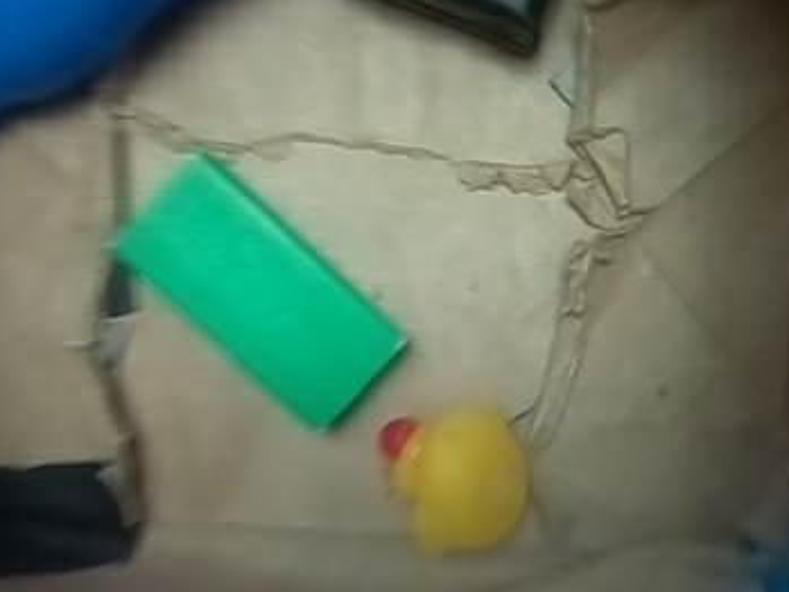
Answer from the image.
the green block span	6 cm
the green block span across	3 cm
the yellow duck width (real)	3 cm
